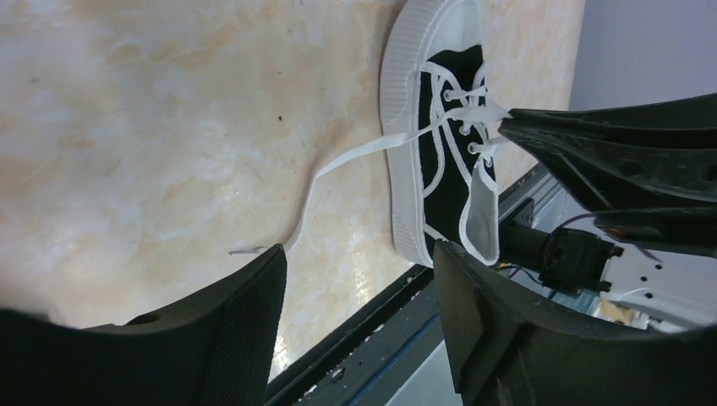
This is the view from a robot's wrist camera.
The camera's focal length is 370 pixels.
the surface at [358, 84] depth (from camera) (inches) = 10.9
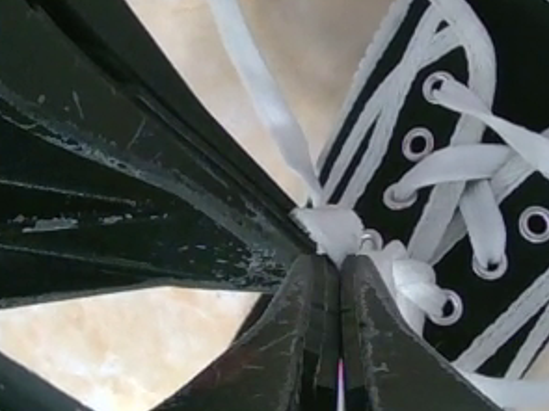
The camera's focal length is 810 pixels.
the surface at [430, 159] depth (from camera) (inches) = 7.6
